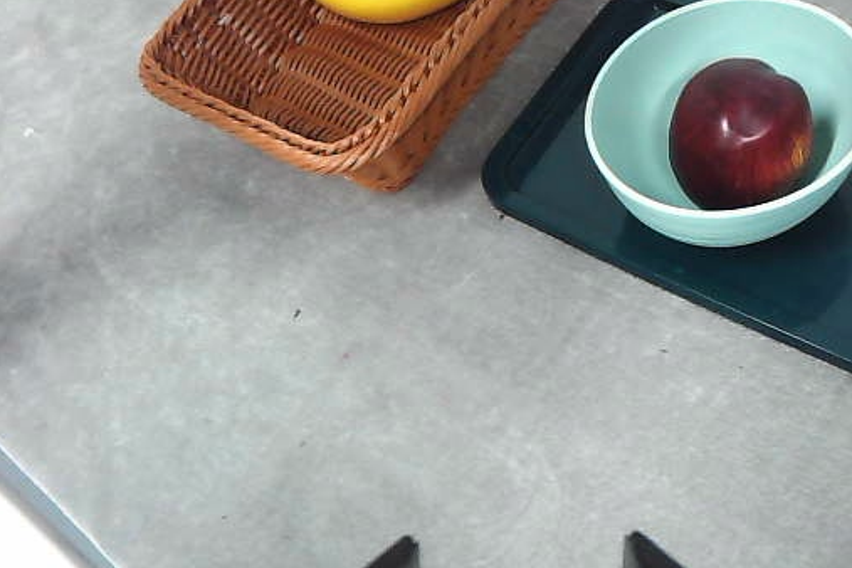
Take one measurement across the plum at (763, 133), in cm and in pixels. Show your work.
Actual span: about 6.0 cm
Edges: (669, 133), (814, 133)
Span in pixels = 814 - 669 = 145 px
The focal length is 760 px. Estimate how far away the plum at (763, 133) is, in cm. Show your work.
Distance = focal length * actual span / span in pixels = 760 * 6.0 / 145 = 31.4 cm
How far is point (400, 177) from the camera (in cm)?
41.5
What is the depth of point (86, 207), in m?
0.487
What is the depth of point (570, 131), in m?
0.411
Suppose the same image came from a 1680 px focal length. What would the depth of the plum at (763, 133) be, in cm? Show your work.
Distance = focal length * actual span / span in pixels = 1680 * 6.0 / 145 = 69.5 cm
